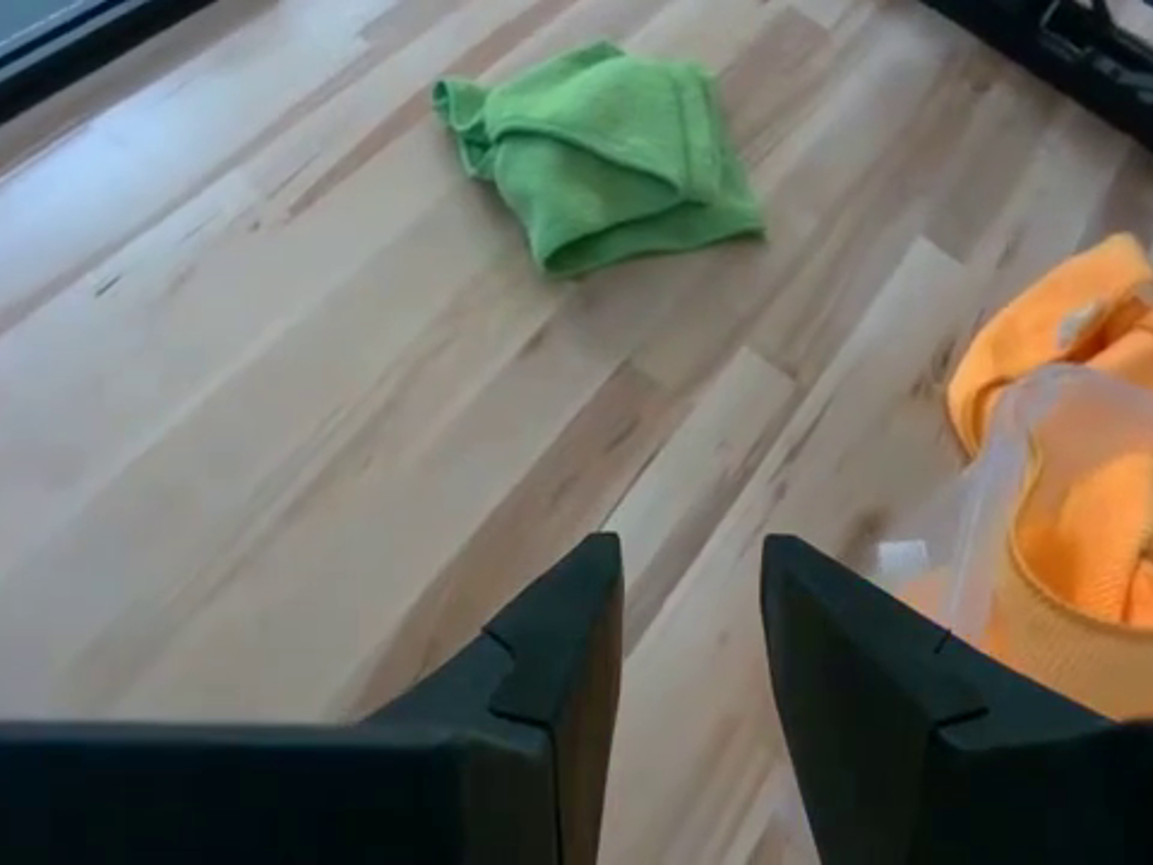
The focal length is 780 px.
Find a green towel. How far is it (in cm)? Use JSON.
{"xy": [594, 140], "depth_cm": 38.7}
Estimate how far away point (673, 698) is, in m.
0.34
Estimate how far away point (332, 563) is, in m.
0.34
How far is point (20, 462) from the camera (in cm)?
32.8
